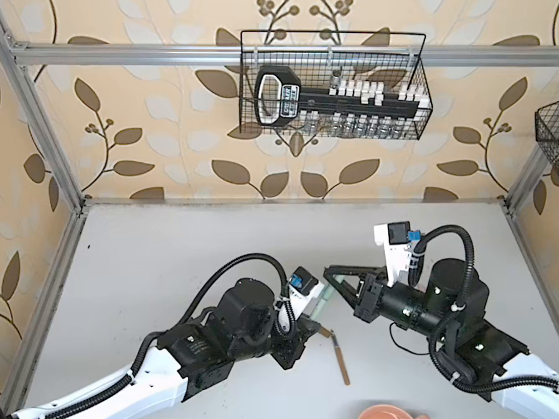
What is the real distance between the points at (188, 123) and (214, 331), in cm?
62.1
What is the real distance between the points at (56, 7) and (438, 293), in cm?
86.8
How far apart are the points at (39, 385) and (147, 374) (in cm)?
53.4
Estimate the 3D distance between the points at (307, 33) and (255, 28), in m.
0.104
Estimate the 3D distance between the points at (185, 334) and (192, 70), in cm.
62.9
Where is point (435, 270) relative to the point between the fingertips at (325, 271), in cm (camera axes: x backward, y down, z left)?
14.1, -0.8, -12.2
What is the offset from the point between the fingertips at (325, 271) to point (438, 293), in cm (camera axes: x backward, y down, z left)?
15.9, 2.0, -12.0
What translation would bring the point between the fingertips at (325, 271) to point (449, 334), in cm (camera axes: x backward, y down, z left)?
14.2, 7.4, -14.0
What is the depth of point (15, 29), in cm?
91.5
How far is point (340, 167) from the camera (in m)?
1.177
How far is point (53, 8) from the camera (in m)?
0.884
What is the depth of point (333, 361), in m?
0.939
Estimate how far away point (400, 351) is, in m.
0.677
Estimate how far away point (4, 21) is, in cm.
90.1
